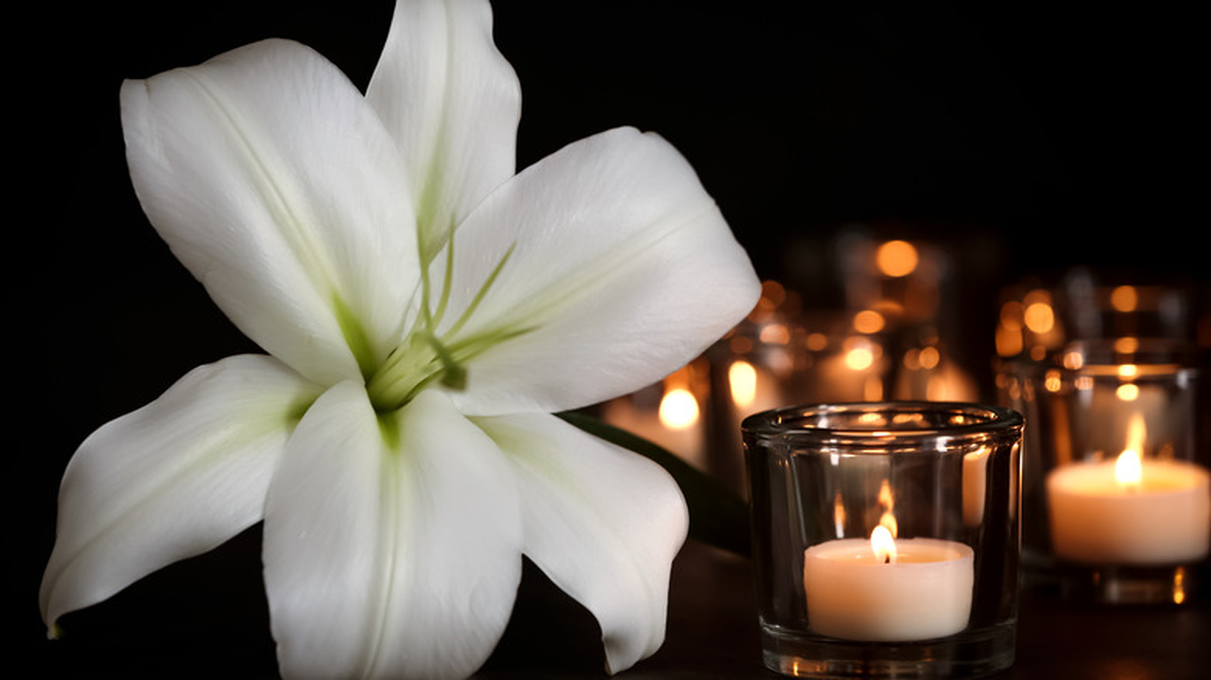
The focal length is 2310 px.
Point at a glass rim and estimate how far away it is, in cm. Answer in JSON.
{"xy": [887, 426], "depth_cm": 53.0}
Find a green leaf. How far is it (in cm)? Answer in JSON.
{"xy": [694, 485], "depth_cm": 55.4}
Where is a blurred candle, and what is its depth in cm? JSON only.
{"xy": [1131, 510], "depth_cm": 58.6}
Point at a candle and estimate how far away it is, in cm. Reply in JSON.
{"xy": [888, 587], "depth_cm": 49.4}
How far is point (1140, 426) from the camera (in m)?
0.61
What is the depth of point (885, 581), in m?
0.49
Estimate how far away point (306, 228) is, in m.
0.49
